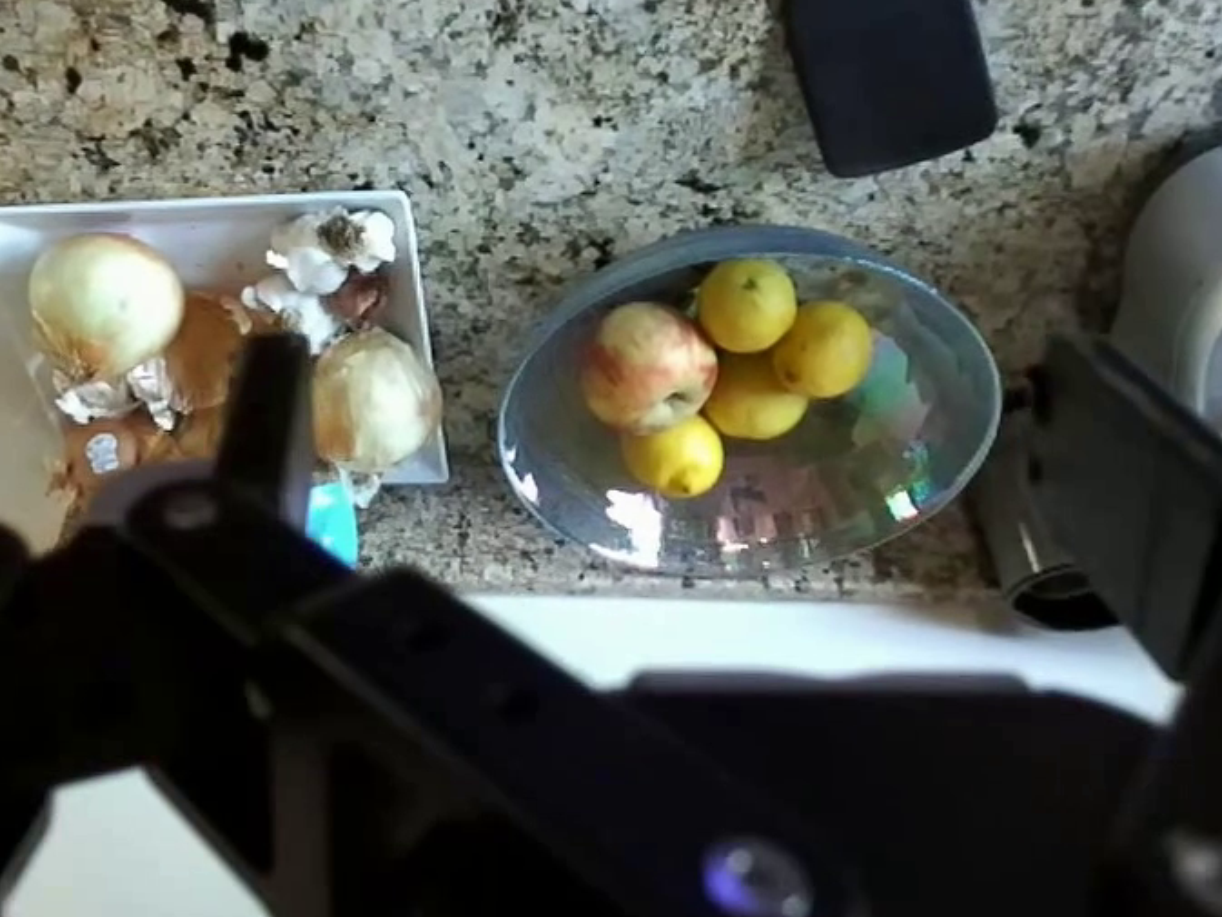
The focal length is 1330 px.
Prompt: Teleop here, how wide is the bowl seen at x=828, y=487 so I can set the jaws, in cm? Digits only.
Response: 28.9

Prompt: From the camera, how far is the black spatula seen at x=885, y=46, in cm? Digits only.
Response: 71.8

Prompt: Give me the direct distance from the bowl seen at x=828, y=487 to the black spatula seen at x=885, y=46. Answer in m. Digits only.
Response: 0.284

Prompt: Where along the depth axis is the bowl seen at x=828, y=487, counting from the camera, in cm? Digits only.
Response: 83.9

